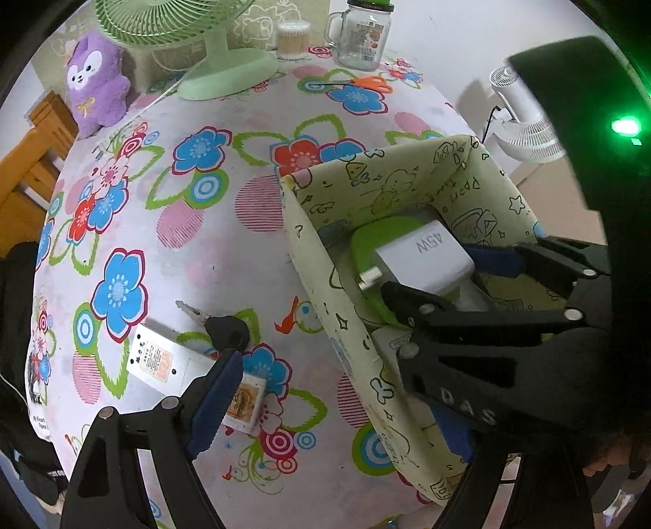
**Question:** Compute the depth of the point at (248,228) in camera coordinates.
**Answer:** 0.211 m.

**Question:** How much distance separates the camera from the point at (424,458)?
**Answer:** 0.087 m.

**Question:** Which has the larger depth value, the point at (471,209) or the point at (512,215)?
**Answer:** The point at (471,209).

